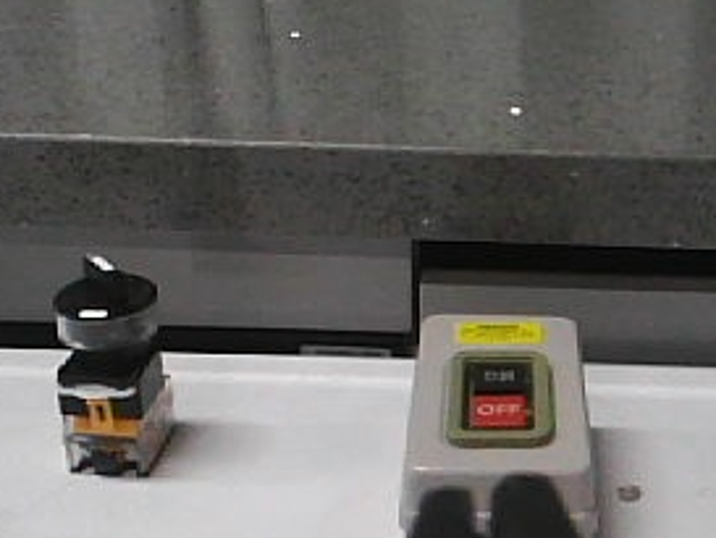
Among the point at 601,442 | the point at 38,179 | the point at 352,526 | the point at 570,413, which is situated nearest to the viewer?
the point at 570,413

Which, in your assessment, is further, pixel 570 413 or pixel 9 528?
pixel 9 528

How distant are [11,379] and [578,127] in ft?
0.821

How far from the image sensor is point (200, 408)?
0.512m

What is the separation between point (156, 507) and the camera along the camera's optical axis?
45.4 centimetres

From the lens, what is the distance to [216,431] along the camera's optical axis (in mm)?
496

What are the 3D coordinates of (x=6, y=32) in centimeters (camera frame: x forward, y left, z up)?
(66.4, 17.5, 11.8)

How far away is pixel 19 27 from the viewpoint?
0.670 metres

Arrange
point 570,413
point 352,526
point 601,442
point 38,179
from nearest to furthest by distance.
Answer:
point 570,413, point 352,526, point 601,442, point 38,179

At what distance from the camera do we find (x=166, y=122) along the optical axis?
531 millimetres

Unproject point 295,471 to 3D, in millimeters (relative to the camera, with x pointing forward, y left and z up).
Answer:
(471, 22, -73)

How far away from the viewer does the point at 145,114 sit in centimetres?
54.2

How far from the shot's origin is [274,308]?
0.549 meters

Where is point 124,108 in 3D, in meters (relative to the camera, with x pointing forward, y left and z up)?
(0.550, 0.097, 0.067)

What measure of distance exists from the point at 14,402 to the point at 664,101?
0.966ft

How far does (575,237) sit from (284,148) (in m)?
0.119

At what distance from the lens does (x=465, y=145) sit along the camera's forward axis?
0.500 meters

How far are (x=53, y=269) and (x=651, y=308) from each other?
249mm

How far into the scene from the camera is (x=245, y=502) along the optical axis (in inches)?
17.95

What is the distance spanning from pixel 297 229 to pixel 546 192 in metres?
0.100

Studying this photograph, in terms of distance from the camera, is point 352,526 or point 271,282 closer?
point 352,526

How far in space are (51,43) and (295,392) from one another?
235 mm

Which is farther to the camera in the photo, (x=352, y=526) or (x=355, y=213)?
(x=355, y=213)
